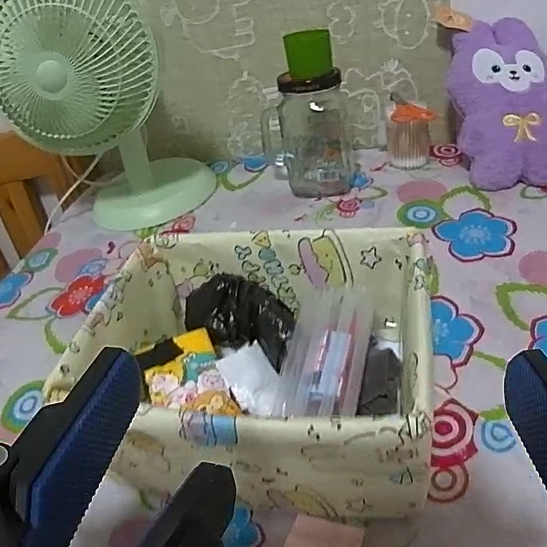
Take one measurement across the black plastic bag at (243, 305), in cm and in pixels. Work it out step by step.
True size: about 4.7 cm
Edges: (228, 347), (253, 282)
Size in pixels = sqrt((253 - 228)^2 + (347 - 282)^2) = 70 px
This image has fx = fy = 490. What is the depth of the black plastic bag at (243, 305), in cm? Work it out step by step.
Distance = focal length * true size / size in pixels = 490 * 4.7 / 70 = 32.9 cm
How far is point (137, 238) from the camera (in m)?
0.544
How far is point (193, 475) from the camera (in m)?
0.100
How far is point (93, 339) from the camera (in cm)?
26.3
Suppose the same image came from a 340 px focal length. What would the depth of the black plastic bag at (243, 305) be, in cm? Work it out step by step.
Distance = focal length * true size / size in pixels = 340 * 4.7 / 70 = 22.8 cm
